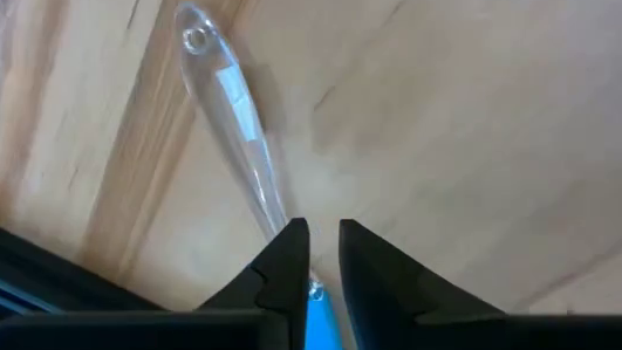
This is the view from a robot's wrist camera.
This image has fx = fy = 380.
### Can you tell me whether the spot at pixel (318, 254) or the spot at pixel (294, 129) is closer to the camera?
The spot at pixel (294, 129)

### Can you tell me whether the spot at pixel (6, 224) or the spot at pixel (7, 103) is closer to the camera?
The spot at pixel (7, 103)

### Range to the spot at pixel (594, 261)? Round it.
0.14 meters

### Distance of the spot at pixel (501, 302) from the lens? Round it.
0.15 meters

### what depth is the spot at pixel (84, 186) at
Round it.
0.14 meters

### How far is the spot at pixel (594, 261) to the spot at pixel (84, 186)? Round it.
0.19 meters

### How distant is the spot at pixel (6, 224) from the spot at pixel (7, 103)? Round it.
0.06 meters

